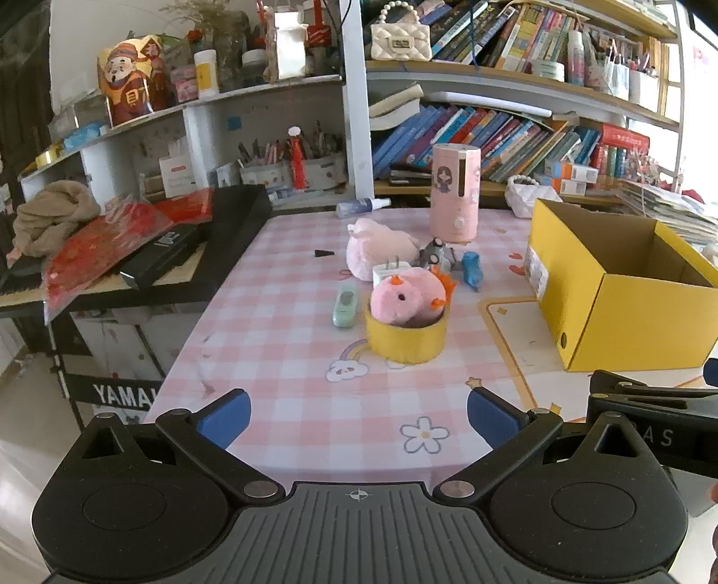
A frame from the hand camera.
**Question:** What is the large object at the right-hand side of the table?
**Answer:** It is an open yellow cardboard box.

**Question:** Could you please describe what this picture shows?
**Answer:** The picture shows a black two-jawed gripper facing a table with a pink checked cover that holds plush toys and other items, with shelves of books and assorted objects behind it.

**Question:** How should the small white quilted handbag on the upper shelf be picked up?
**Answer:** It should be lifted gently by its beaded handle, taking care not to disturb the books beside it.

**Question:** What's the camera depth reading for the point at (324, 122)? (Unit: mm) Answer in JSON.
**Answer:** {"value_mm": 845}

